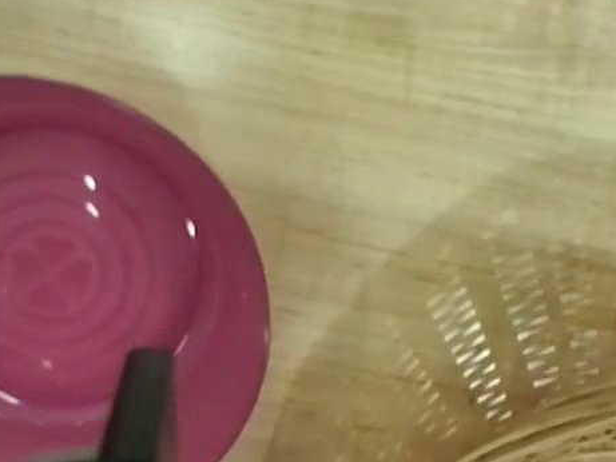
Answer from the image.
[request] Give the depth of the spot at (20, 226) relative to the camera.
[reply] Estimated at 27.4 cm.
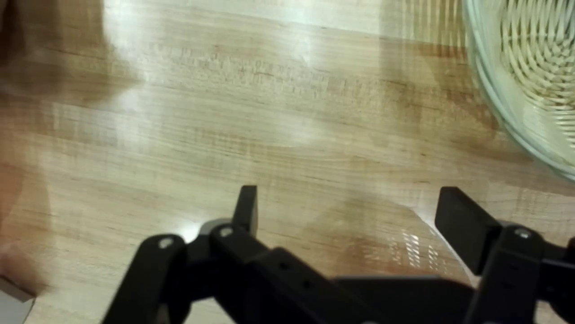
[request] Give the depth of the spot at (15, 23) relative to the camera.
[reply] Estimated at 24.2 cm.
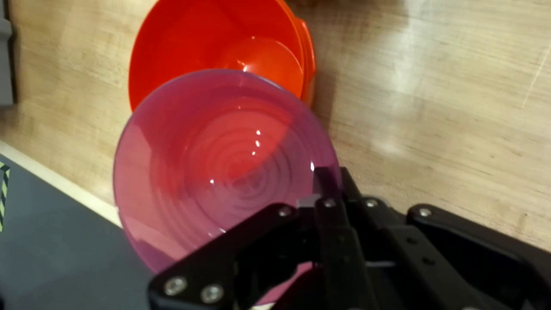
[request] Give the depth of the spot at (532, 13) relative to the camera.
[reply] Estimated at 21.2 cm.
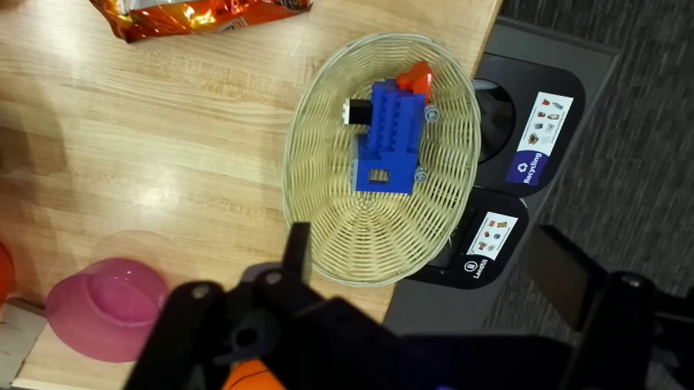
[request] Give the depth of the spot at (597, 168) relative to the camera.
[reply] Estimated at 150.9 cm.
